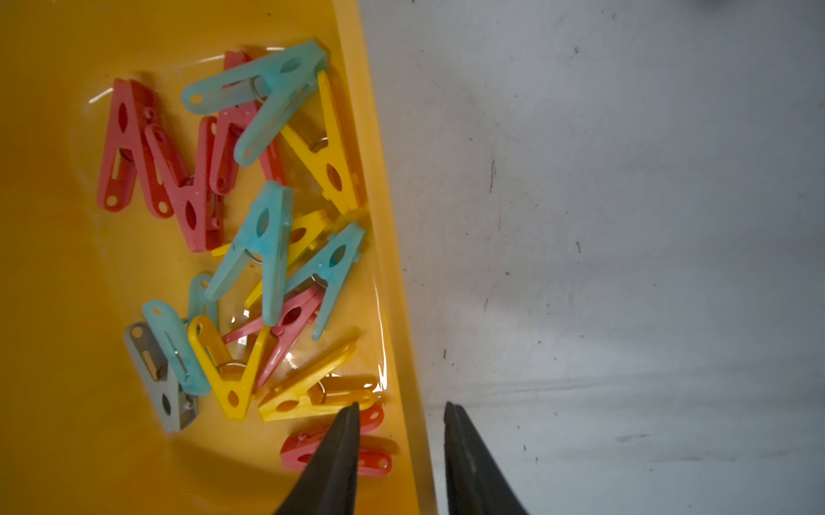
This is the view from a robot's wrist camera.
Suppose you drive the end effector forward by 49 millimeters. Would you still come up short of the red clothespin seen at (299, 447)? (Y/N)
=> N.
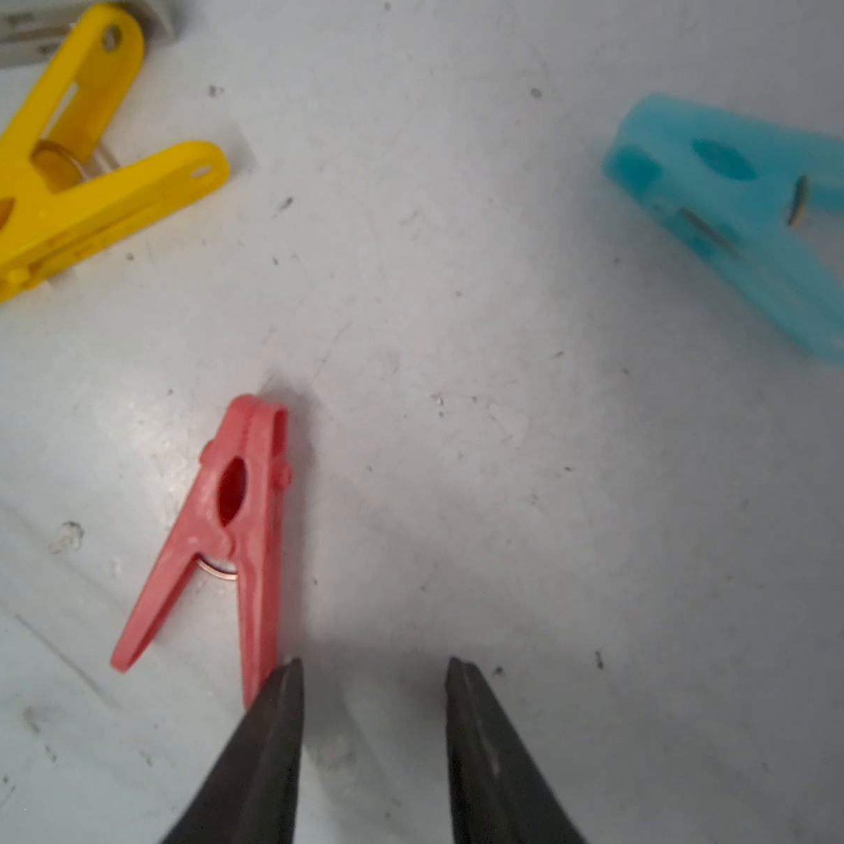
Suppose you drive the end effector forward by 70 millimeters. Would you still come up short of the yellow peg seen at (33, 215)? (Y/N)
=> N.
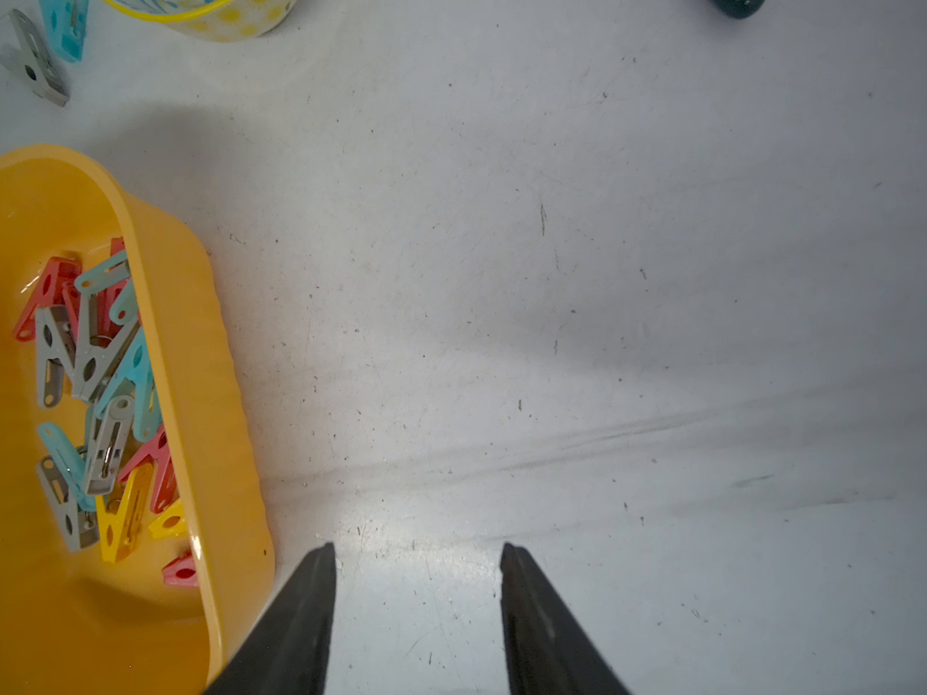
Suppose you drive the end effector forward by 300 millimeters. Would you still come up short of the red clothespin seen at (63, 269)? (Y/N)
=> N.
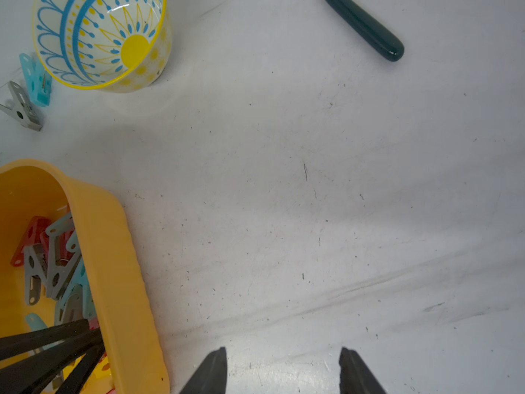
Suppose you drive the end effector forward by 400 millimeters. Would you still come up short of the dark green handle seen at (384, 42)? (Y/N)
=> N.
